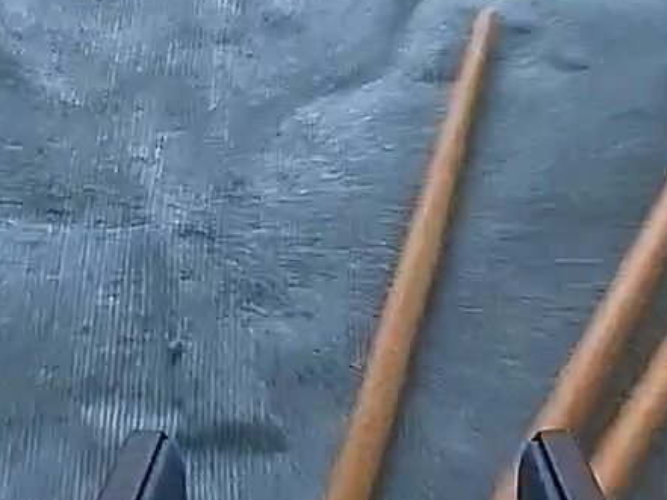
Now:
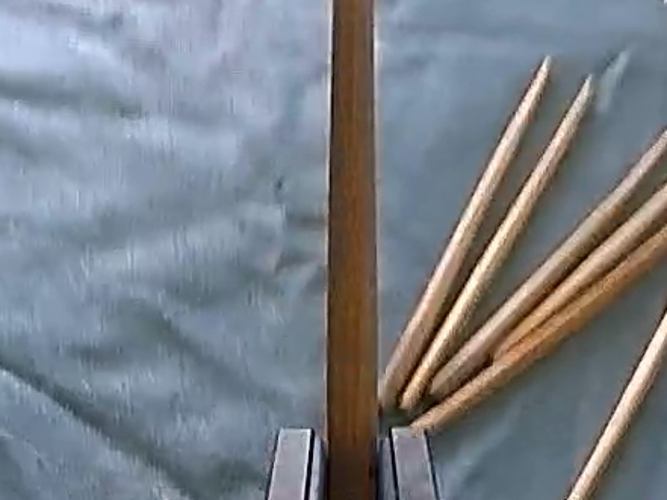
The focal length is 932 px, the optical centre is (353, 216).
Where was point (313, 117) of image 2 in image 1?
[284, 182]
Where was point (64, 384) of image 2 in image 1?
out of view
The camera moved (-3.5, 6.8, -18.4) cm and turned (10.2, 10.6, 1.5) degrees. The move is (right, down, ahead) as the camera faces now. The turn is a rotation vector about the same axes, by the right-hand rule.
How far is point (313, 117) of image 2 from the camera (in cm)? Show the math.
In image 1: (284, 182)
Lens distortion: small
Corrected for the turn = (284, 182) rotated by (-10.2, -10.6, -1.5) degrees = (105, 355)
Disparity in y = 355 − 117 = 238 px
Pixels from centre = 355 − 216 = 139 px
Depth = (focal length × move down − pixels from centre × move ahead) / disparity = (932 × 6.8 − 139 × (-18.4)) / 238 = (6337.6 − (-2557.6)) / 238 = 8895.2 / 238 = 37.4 cm
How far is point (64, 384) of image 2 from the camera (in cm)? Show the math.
In image 1: out of view, so can't triangulate
Depth by eye ≈ 25.7 cm
